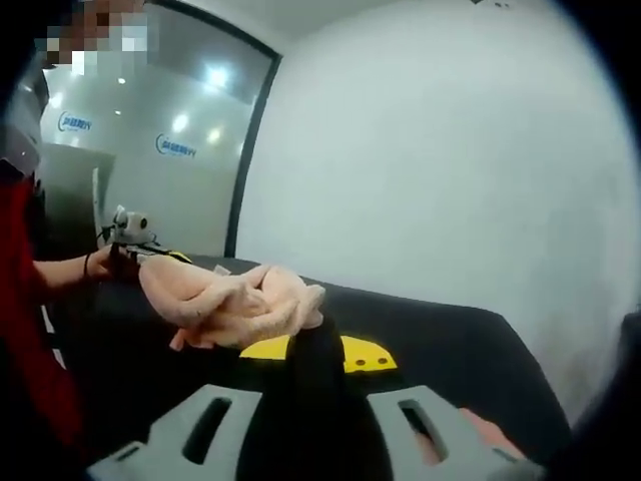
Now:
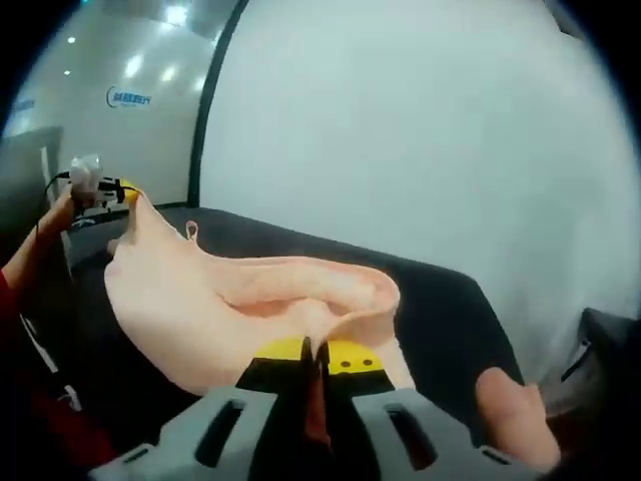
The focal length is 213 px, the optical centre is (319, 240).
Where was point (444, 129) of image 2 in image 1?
[451, 168]
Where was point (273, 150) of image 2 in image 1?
[303, 208]
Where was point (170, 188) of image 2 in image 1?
[209, 239]
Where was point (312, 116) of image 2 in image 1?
[336, 175]
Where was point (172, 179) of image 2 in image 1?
[211, 232]
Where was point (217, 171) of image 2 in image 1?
[253, 228]
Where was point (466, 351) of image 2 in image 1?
[479, 370]
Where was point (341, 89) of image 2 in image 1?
[358, 148]
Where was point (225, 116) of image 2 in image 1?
[262, 178]
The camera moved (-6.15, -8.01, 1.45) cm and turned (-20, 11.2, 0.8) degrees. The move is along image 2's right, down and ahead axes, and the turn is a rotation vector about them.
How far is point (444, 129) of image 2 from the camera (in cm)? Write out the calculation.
Same point in image 1: (451, 168)
Lens distortion: too large to triangulate
Estimated depth ≈ 45.5 cm
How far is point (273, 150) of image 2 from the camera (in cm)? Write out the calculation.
Same point in image 1: (303, 208)
Lens distortion: too large to triangulate
Estimated depth ≈ 73.8 cm
